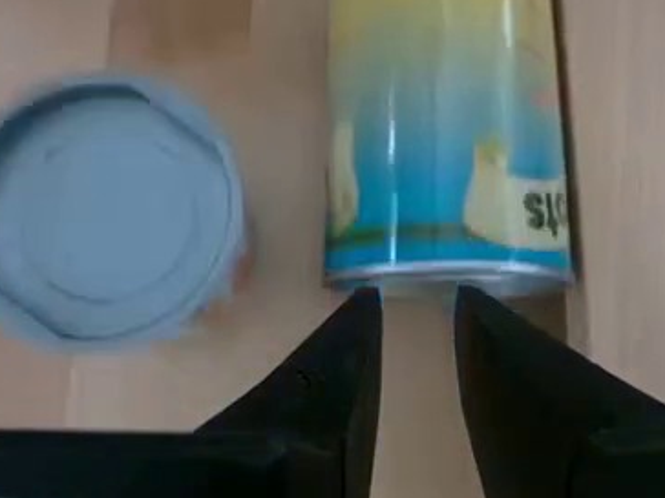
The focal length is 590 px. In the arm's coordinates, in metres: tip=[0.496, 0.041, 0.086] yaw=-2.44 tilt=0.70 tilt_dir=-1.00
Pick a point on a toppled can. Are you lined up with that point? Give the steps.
Toppled can: at (450, 90)
Going straight down, the gripper lands at: (386, 334)
Error right in the image ≈ 0.014 m
Error up in the image ≈ 0.055 m
Image right, in the arm's axes = (cos(yaw), sin(yaw)) = (cos(-2.44), sin(-2.44)) = (-0.764, -0.645)
Image up, in the arm's axes = (-sin(yaw), cos(yaw)) = (0.645, -0.764)
Move = error right · image right + error up · image up = 0.014 · (-0.764, -0.645) + 0.055 · (0.645, -0.764) = (0.025, -0.051) m
Target = tip + move = (0.496, 0.041) + (0.025, -0.051) = (0.521, -0.010) m
Length of the move = √(0.025² + (-0.051)²) = 0.057 m
Lined up (within 0.02 m)? 0.057 ≥ 0.02, so no
